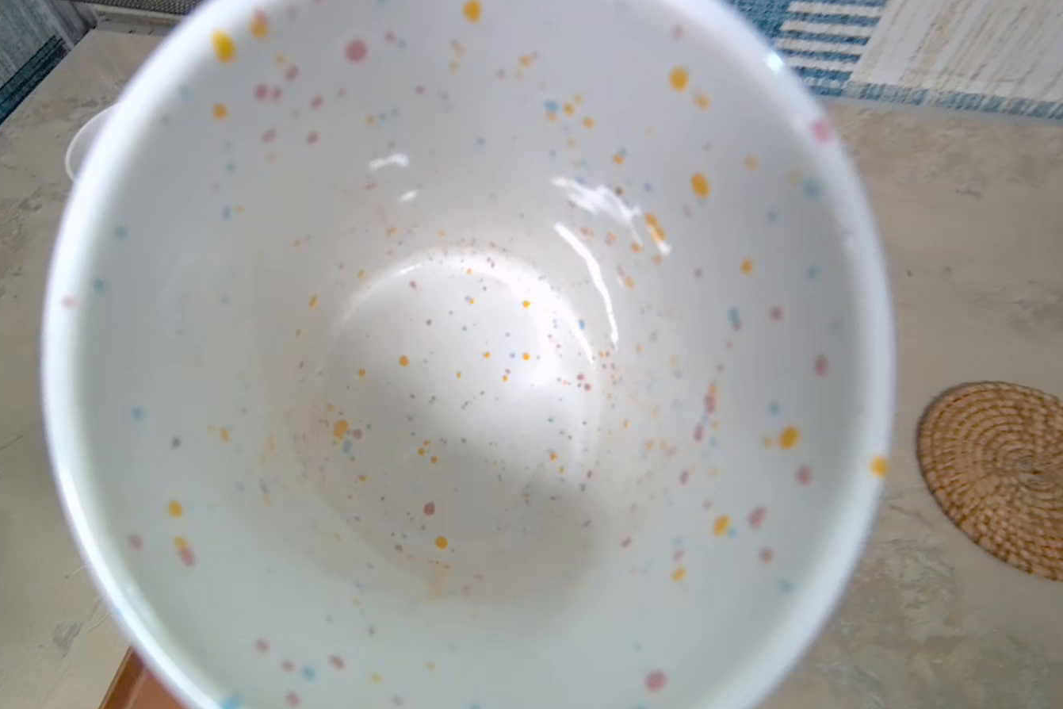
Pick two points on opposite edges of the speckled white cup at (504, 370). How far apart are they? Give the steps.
Actual size ≈ 8.9 cm
Endpoints: (43, 370), (892, 370)
Size in pixels = 892 − 43 = 849 px
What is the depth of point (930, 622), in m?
0.274
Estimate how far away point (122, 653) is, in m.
0.308
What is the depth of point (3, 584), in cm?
33.4
